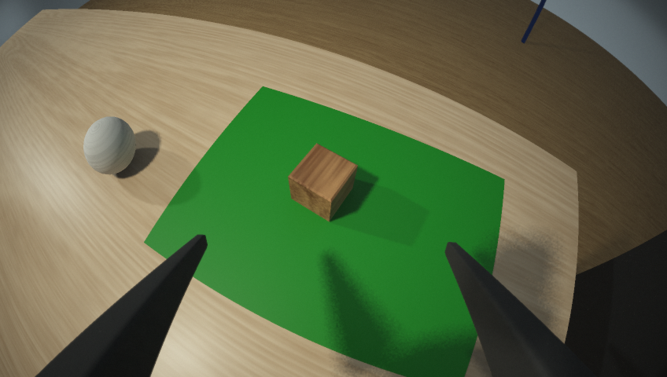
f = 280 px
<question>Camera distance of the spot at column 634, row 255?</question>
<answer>Approximately 284 mm.</answer>
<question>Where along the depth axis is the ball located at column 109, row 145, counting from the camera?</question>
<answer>I'd estimate 195 mm.</answer>
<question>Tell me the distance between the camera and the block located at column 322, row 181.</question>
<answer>Depth: 199 mm.</answer>
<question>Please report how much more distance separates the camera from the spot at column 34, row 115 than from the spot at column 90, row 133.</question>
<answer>Just about 86 mm.</answer>
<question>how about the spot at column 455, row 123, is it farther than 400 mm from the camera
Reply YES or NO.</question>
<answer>NO</answer>
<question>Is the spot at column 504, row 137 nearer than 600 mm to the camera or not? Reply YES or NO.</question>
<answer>YES</answer>
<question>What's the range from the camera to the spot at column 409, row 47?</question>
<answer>It's about 1545 mm away.</answer>
